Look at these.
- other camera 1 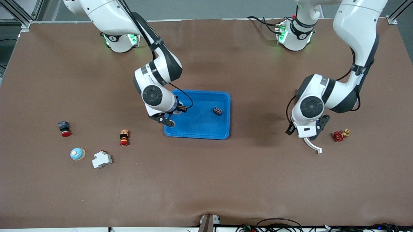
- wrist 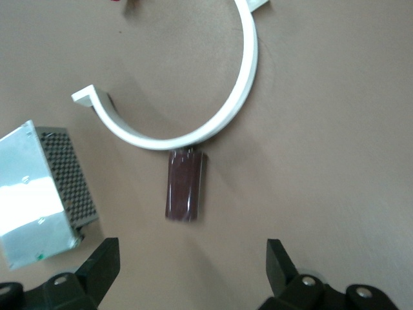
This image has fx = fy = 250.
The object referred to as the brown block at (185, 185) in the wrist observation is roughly 62 mm long.
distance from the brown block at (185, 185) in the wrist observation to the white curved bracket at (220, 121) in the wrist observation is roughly 63 mm
